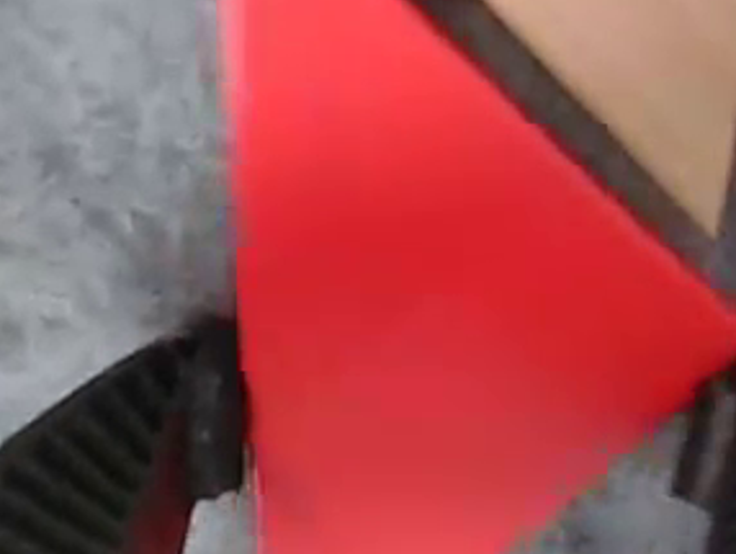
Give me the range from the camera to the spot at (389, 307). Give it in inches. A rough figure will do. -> Maybe 4in.
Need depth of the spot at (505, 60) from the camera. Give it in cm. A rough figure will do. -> Approximately 10cm.
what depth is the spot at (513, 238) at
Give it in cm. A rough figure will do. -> The depth is 10cm.
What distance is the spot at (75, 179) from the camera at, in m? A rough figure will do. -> The camera is 0.11m from the spot at (75, 179).
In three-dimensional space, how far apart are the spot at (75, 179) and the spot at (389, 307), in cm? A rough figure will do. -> Best guess: 3cm.
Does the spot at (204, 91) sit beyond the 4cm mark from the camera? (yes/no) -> Yes
